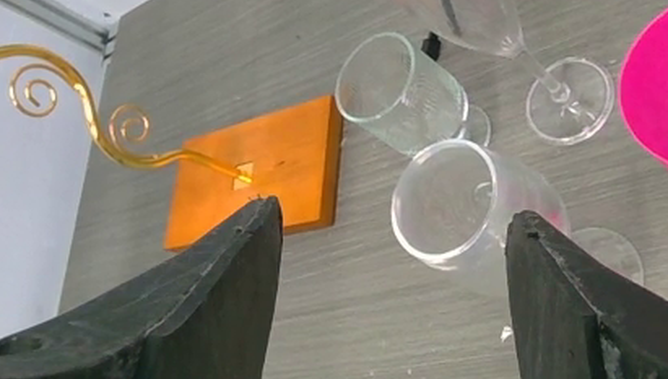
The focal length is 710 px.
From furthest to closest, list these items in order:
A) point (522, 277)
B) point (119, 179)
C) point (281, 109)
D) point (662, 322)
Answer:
point (119, 179) > point (281, 109) > point (522, 277) > point (662, 322)

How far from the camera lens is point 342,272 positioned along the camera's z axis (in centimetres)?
58.8

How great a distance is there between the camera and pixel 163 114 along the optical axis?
2.806 ft

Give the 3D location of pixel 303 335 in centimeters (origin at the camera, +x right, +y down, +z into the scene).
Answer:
(-2.4, 12.0, 59.5)

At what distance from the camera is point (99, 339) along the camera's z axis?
82 mm

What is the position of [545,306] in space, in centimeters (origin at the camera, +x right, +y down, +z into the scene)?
(3.3, 1.8, 10.7)

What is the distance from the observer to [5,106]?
96.8 cm

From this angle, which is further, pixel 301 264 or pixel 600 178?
pixel 301 264

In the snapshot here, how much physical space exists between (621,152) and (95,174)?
67.4 cm

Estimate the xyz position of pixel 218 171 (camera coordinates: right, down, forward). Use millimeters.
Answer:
(-106, -18, 670)

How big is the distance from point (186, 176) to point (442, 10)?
0.442m

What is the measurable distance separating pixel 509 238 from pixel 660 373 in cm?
8.5

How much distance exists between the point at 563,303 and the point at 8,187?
37.85 inches

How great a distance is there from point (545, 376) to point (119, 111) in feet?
2.909

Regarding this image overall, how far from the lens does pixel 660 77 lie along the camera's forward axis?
304mm

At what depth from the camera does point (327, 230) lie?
24.17 inches

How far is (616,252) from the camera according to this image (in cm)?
43.7

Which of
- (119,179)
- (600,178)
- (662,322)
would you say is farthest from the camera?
(119,179)

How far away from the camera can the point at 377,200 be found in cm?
58.7

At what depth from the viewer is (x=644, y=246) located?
427 millimetres

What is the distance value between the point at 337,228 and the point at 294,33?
0.240m

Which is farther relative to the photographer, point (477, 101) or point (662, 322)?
point (477, 101)

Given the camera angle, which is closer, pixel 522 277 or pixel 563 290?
pixel 563 290
